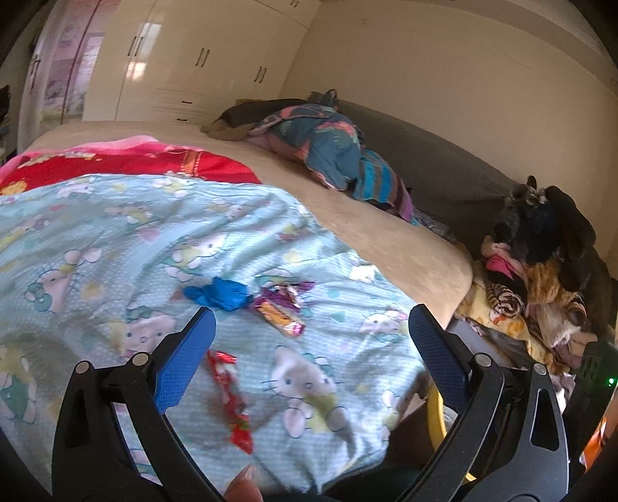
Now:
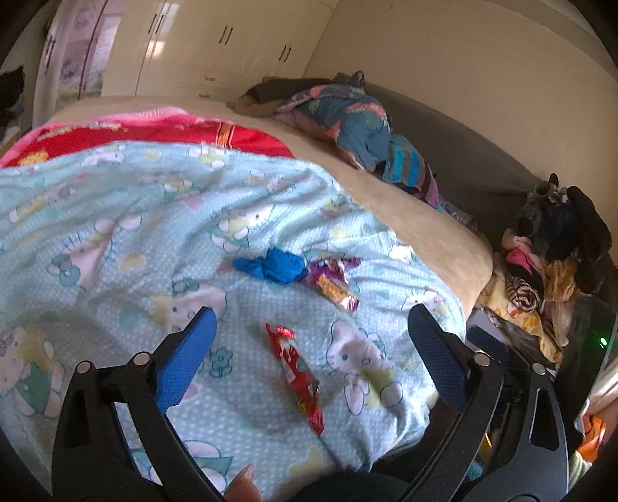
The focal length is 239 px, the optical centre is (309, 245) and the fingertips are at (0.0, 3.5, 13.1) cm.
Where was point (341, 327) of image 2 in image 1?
[283, 352]
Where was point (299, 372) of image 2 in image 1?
[232, 395]
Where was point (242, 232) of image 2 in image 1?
[195, 262]
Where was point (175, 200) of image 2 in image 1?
[135, 231]
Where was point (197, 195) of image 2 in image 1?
[155, 226]
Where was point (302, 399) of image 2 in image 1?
[235, 420]
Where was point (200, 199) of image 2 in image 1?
[156, 231]
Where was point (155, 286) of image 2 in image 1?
[111, 313]
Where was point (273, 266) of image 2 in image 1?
[216, 295]
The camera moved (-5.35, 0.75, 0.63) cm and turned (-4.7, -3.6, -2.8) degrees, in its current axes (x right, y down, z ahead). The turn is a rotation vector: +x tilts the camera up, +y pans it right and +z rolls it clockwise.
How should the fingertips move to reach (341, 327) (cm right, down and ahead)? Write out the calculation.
Match in image 1: (283, 352)
Lens distortion: too large to triangulate
Depth ≈ 24.7 cm
Right of the camera ≈ 3.5 cm
Down from the camera ≈ 8.8 cm
From the fingertips = (right, down, depth) − fingertips = (3.5, 8.8, 24.7) − (0.0, 3.5, 13.1) = (3.5, 5.3, 11.6) cm
If I closed now, would that point be between the fingertips? no
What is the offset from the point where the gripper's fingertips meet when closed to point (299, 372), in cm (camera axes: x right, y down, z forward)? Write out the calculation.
Match in image 1: (232, 395)
Lens distortion: too large to triangulate
Depth ≈ 17.7 cm
Right of the camera ≈ -0.8 cm
Down from the camera ≈ 10.5 cm
From the fingertips = (right, down, depth) − fingertips = (-0.8, 10.5, 17.7) − (0.0, 3.5, 13.1) = (-0.8, 7.0, 4.6) cm
If I closed now, would that point be between the fingertips? no
